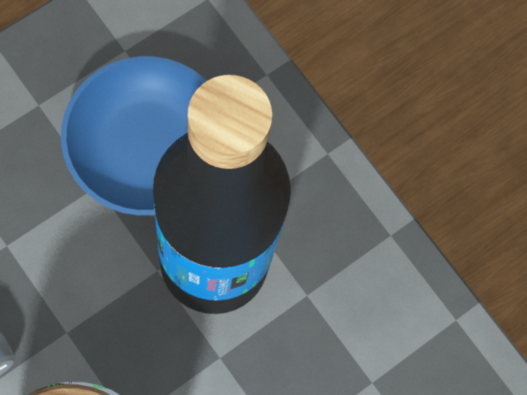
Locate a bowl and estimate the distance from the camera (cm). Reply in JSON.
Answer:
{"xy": [126, 128], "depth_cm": 63.7}

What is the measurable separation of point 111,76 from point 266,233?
0.194 m

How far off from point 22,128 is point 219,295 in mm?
161

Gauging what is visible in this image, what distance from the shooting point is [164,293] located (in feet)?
2.022

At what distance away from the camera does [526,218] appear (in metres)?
1.534

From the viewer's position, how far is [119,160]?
24.86 inches

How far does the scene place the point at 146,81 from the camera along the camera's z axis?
640mm

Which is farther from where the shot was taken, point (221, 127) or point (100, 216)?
point (100, 216)

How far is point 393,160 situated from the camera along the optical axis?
154.5cm

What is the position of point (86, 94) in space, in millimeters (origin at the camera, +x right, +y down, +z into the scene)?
(-98, -58, 629)

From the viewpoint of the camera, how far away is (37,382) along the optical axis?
598 millimetres

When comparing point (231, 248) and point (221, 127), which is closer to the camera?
point (221, 127)

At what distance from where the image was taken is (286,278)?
0.623 m

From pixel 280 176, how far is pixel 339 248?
0.161 metres

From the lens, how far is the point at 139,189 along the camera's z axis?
2.057 ft

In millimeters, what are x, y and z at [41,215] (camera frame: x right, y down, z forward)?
(-123, 10, 624)

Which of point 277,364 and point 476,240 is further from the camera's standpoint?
point 476,240

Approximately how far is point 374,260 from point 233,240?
17.3 centimetres
